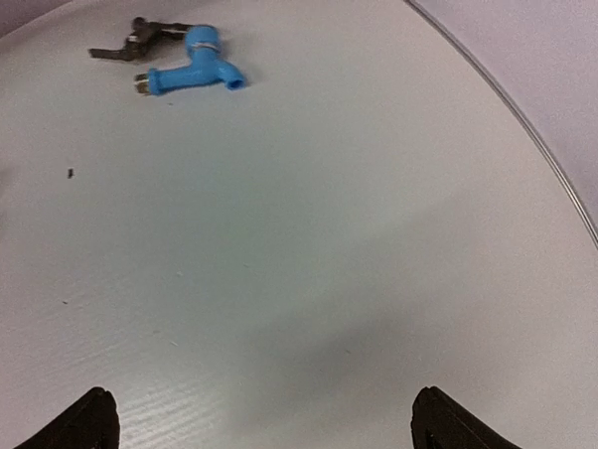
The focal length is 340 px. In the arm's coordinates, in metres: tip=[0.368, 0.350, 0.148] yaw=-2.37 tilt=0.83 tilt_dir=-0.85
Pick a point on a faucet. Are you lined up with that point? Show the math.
Faucet: pixel (206, 70)
Going straight down, the gripper lands at: (265, 384)
Offset right in the picture ≈ -0.060 m
Offset up in the picture ≈ 0.281 m
Picture right, in the arm's axes = (cos(yaw), sin(yaw)) = (cos(-2.37), sin(-2.37)) = (-0.717, -0.697)
Picture up, in the arm's axes = (-sin(yaw), cos(yaw)) = (0.697, -0.717)
Move = offset right × picture right + offset up × picture up = -0.060 × (-0.717, -0.697) + 0.281 × (0.697, -0.717) = (0.239, -0.160) m
New position = tip + move = (0.368, 0.350) + (0.239, -0.160) = (0.607, 0.190) m
Distance to move = √(0.239² + (-0.160)²) = 0.288 m
Lined up (within 0.02 m)? 0.288 ≥ 0.02, so no
